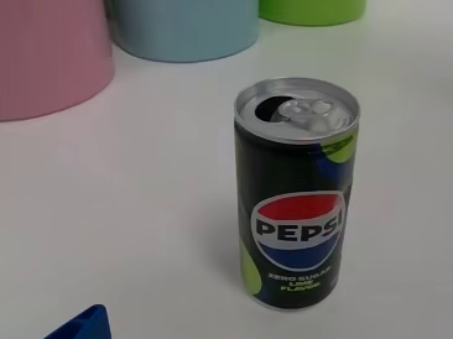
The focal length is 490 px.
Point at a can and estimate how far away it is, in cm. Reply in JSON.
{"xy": [293, 155], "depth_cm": 18.7}
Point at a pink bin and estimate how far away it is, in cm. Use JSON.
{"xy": [55, 36], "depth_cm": 36.0}
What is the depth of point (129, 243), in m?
0.28
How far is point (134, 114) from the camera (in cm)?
39.2
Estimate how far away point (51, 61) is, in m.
0.37
